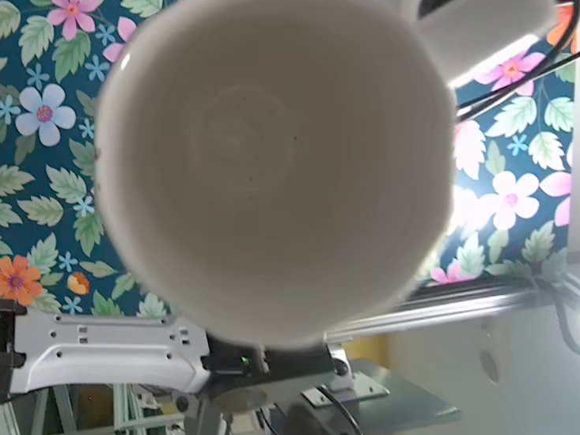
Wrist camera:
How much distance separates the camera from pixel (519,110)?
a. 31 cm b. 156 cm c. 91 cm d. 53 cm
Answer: c
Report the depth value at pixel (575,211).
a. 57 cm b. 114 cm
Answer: b
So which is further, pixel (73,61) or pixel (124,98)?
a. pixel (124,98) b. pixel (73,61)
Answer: b
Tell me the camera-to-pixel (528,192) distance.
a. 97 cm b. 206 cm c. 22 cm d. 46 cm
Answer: a
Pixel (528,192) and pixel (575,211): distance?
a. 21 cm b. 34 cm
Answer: a
